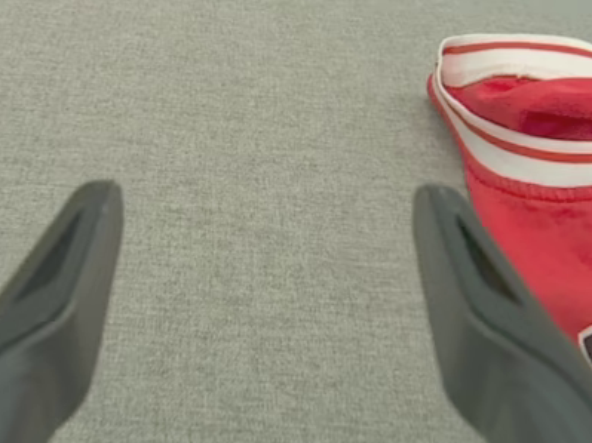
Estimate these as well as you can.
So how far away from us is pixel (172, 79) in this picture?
Its depth is about 31.7 cm.
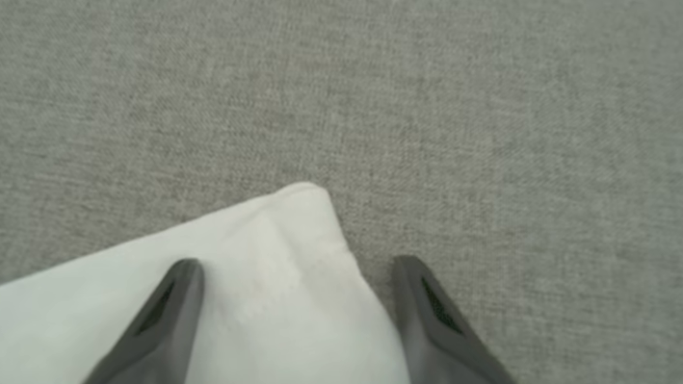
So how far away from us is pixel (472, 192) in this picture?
Its depth is about 11.8 cm.
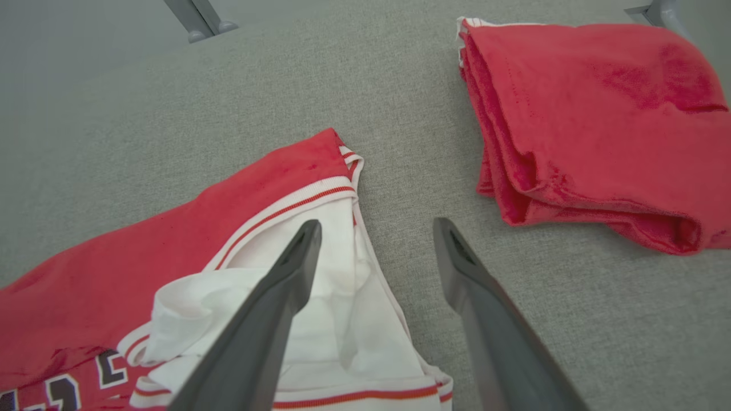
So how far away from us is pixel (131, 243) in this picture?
Its depth is about 19.0 cm.
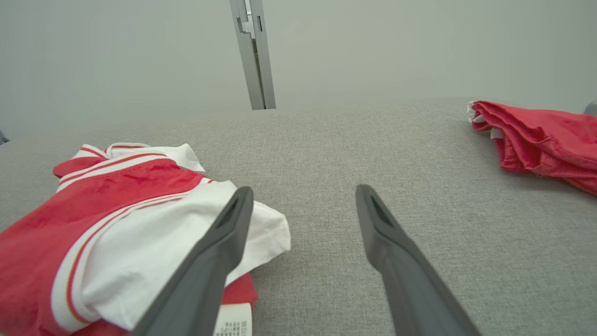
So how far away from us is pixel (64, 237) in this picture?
Its depth is about 14.4 cm.
